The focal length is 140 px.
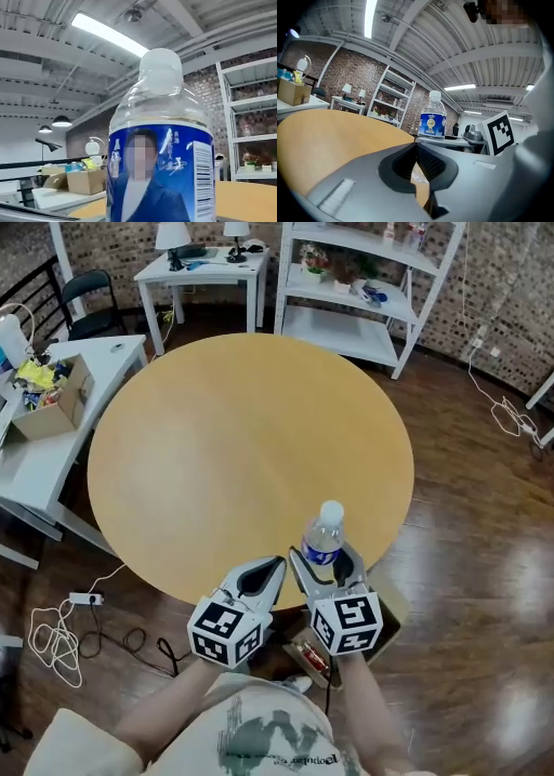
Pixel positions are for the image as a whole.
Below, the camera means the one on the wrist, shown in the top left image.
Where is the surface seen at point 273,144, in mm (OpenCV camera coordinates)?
(1878, 371, 1466)

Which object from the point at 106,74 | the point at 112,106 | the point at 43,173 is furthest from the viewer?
the point at 112,106

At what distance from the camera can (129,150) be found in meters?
0.06

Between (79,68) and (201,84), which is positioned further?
(79,68)

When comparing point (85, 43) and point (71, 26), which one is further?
point (85, 43)

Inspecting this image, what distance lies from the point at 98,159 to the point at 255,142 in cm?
215.0

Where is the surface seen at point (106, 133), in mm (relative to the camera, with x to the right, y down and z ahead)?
(-1005, 675, 4454)

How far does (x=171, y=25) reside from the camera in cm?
236.8

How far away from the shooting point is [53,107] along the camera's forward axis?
221.51 inches

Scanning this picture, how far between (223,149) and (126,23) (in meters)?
2.58

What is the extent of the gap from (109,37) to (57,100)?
313.4 centimetres

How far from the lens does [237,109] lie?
5.789 ft

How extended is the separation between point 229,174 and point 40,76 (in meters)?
3.99

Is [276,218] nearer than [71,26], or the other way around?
[276,218]

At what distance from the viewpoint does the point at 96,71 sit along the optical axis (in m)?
3.02

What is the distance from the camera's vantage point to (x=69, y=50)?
8.592 ft

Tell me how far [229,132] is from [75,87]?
4194mm

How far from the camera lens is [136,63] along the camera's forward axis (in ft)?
11.50

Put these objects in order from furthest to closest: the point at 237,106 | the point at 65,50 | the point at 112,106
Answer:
the point at 112,106, the point at 65,50, the point at 237,106

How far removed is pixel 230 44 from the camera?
223.1cm

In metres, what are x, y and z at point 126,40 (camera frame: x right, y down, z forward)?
(-0.165, -0.919, 1.887)

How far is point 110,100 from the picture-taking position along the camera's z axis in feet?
14.09

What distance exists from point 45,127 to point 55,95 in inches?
95.68
